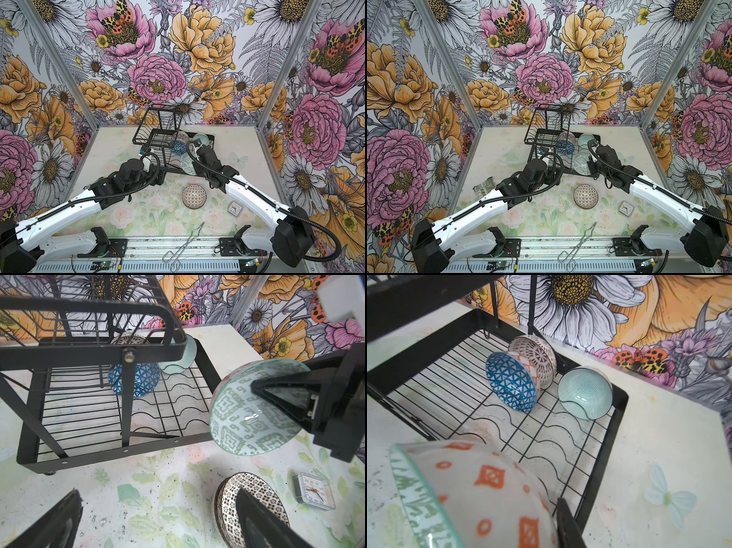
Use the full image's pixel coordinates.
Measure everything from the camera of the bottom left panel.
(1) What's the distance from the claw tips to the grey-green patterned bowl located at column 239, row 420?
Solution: 186 millimeters
